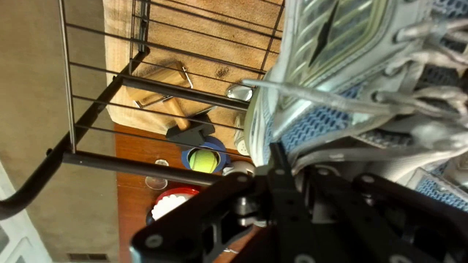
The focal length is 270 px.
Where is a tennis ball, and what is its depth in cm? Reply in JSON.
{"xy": [203, 162], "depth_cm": 62.6}
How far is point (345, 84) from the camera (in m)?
0.127
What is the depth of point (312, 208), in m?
0.123
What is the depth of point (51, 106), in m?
1.420
